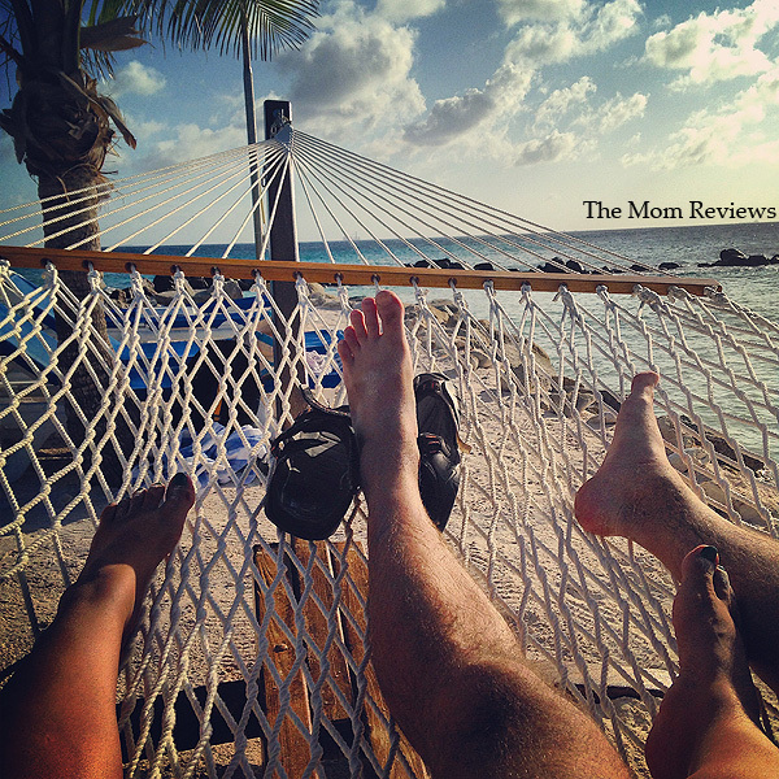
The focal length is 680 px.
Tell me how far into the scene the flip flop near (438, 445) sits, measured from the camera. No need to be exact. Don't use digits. eighty-seven centimetres
